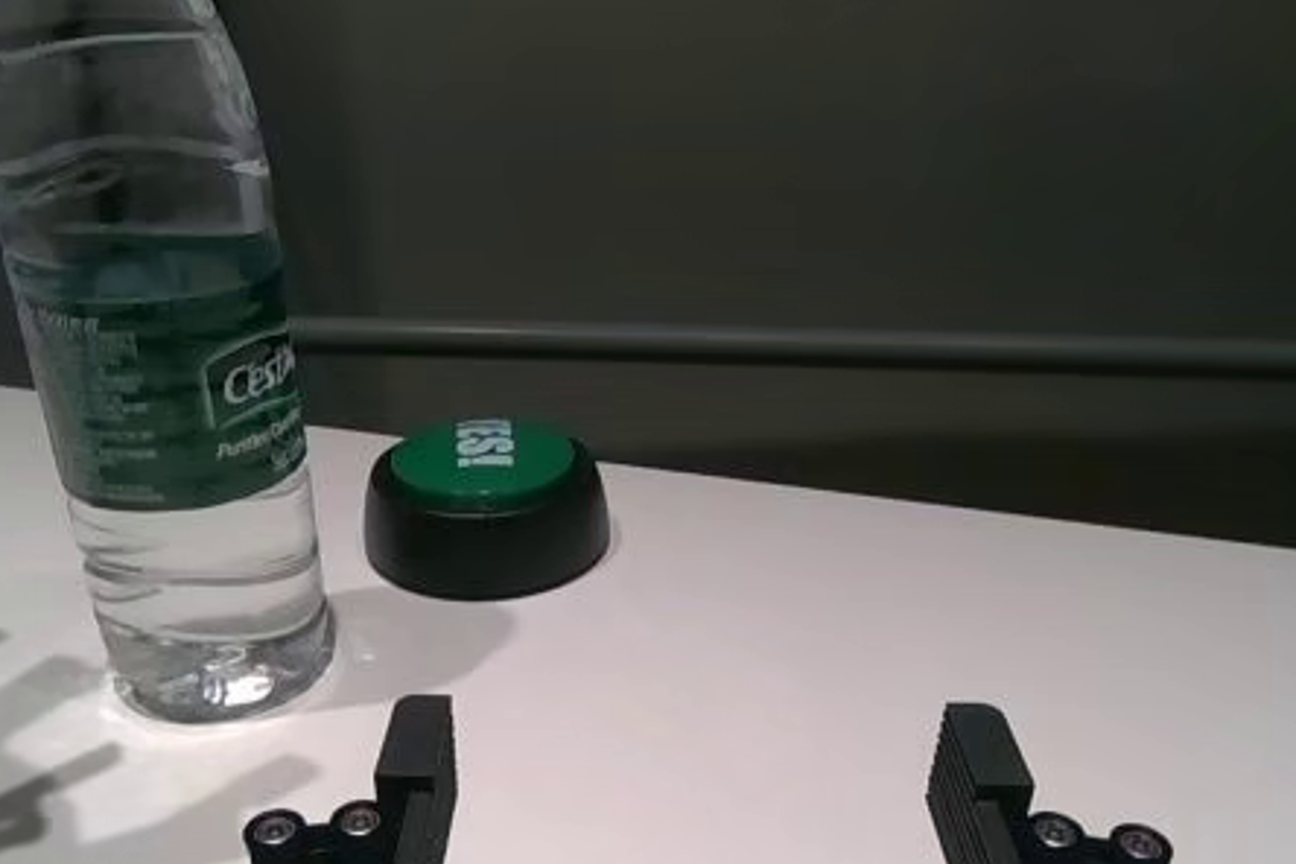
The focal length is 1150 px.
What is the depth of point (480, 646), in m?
0.35
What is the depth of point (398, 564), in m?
0.38
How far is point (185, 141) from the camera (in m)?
0.24
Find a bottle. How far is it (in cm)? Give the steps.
Position in the image: (162, 316)
Edges: (21, 324), (281, 259)
Size in pixels = sqrt((281 - 21)^2 + (324 - 259)^2) = 268 px
True size: about 6.0 cm
Distance = focal length * true size / size in pixels = 1150 * 6.0 / 268 = 25.7 cm
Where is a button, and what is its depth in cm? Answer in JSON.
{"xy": [488, 497], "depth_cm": 36.4}
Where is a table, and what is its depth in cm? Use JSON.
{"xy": [993, 611], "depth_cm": 36.3}
